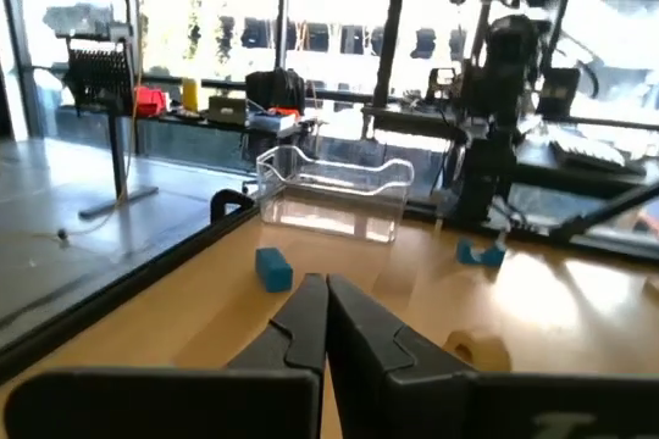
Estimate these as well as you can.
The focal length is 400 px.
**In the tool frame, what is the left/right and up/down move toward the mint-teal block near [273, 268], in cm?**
left 3.0 centimetres and down 15.8 centimetres

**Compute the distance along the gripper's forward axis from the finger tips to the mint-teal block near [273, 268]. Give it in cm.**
about 33.3 centimetres

